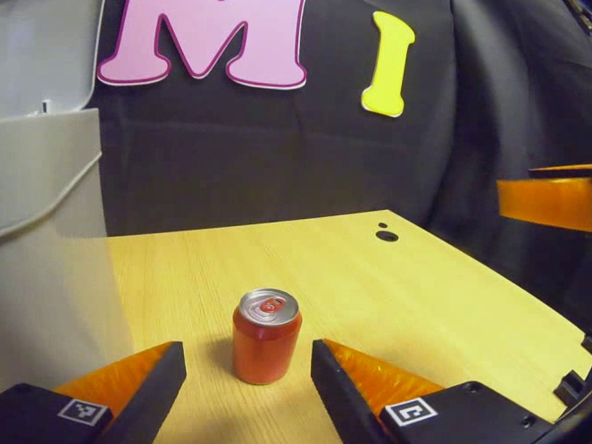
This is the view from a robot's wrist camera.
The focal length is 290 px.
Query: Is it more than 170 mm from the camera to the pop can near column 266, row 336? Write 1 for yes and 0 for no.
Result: 1
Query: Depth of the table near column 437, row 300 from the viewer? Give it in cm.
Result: ~45.1 cm.
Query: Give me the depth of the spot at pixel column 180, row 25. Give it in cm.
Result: ~31.7 cm.
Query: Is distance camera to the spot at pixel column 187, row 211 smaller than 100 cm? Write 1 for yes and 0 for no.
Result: 1
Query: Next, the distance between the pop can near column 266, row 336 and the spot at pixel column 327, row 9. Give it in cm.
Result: ~60.1 cm.
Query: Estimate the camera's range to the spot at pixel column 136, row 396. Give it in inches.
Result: ~3.0 in.
